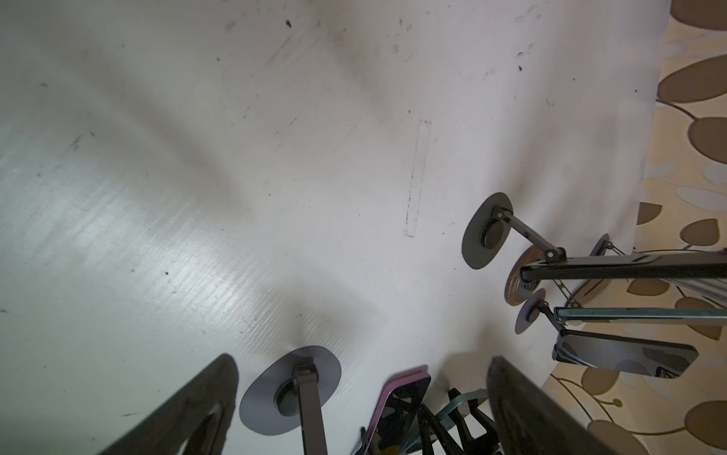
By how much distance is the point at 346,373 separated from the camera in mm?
241

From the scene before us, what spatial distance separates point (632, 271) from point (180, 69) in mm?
283

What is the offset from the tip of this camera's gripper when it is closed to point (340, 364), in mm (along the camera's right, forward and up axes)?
(-20, 137, -68)

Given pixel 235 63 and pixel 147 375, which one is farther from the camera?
pixel 147 375

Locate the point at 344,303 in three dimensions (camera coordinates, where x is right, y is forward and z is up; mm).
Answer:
(-15, 209, -60)

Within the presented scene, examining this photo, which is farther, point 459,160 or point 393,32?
point 459,160

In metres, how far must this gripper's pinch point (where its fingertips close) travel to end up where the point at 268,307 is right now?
0.10

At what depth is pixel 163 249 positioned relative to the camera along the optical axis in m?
0.13

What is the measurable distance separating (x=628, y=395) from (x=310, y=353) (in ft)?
2.85

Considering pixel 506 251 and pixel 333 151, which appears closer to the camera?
pixel 333 151

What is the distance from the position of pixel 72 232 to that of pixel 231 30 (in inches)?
4.35

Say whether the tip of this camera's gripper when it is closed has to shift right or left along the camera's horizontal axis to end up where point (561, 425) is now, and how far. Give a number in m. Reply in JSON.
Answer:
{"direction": "right", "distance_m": 0.049}

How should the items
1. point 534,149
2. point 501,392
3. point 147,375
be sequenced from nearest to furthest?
1. point 501,392
2. point 147,375
3. point 534,149

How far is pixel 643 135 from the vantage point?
0.43m

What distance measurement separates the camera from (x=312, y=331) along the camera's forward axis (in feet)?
0.66

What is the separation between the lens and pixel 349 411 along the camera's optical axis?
0.868 feet

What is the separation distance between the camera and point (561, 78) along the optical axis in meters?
0.26

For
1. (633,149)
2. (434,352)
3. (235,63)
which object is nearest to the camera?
(235,63)

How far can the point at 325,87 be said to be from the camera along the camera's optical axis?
0.476ft

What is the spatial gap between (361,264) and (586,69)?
0.32 metres

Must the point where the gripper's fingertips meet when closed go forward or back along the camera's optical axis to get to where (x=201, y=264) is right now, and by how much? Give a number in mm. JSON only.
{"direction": "forward", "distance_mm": 48}

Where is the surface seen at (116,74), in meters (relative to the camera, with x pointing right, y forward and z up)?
(-0.100, 0.103, 0.058)

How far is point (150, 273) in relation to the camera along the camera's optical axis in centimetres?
13.2

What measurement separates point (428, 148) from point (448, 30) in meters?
0.07

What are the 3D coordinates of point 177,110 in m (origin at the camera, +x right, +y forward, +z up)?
(-0.085, 0.116, 0.050)

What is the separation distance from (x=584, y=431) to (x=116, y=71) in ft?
0.63

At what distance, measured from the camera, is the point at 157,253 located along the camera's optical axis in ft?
0.43
